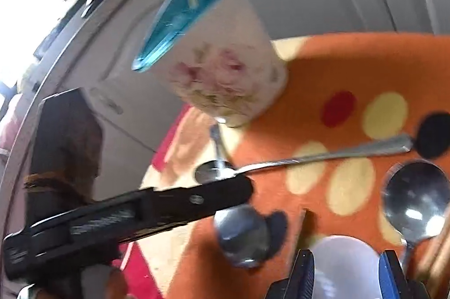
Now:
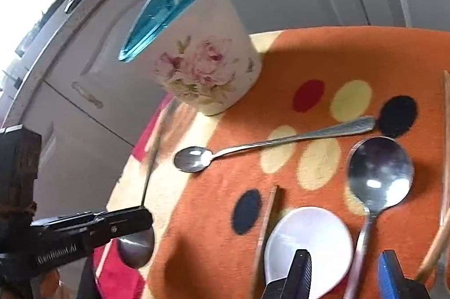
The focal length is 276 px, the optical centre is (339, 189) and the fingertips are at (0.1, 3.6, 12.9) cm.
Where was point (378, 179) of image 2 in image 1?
[418, 207]
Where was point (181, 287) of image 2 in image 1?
out of view
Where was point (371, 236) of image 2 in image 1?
[408, 268]
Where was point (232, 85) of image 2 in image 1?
[255, 96]
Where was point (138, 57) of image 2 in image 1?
[154, 66]
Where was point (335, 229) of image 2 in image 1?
[368, 259]
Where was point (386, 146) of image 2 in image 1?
[427, 170]
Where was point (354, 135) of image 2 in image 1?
[389, 155]
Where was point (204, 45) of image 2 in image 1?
[224, 53]
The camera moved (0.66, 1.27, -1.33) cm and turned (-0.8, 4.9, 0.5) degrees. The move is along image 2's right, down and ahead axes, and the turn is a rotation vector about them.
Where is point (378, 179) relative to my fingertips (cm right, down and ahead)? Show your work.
In image 1: (418, 207)
Lens distortion: small
Corrected for the turn = (418, 207) rotated by (0.8, -4.9, -0.5) degrees = (393, 202)
Shift in y = 202 - 179 = 23 px
Pixels from centre = 202 - 189 = 13 px
Depth = (focal length * move down - pixels from centre * move ahead) / shift = (276 * 1.27 - 13 * (-1.33)) / 23 = (350.52 - (-17.29)) / 23 = 367.81 / 23 = 16.0 cm
Right of the camera = (x - centre x) * depth / focal length = (378 - 339) * 16.0 / 276 = 2.3 cm
Down from the camera = (y - centre y) * depth / focal length = (179 - 189) * 16.0 / 276 = -0.6 cm
Offset = (right, down, depth) - fingertips = (2.3, -0.6, 16.0) - (0.1, 3.6, 12.9) = (2.2, -4.2, 3.1) cm
If I closed now, would that point be between the fingertips? no
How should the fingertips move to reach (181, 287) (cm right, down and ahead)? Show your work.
In image 1: out of view, so can't triangulate
Depth: about 18.8 cm
Right of the camera: about -12.9 cm
Down from the camera: about 8.0 cm
Offset = (right, down, depth) - fingertips = (-12.9, 8.0, 18.8) - (0.1, 3.6, 12.9) = (-13.0, 4.4, 5.9) cm
If I closed now, would that point be between the fingertips? no
